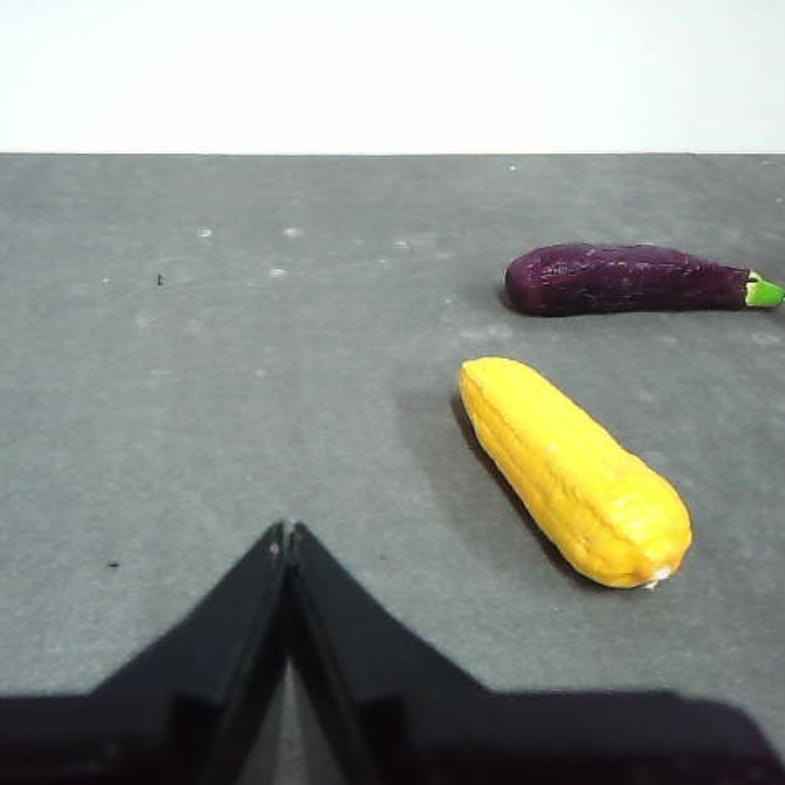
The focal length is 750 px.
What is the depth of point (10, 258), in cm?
50.1
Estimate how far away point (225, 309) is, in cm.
44.7
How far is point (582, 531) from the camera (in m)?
0.261
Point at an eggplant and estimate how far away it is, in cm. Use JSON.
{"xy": [562, 280], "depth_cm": 43.9}
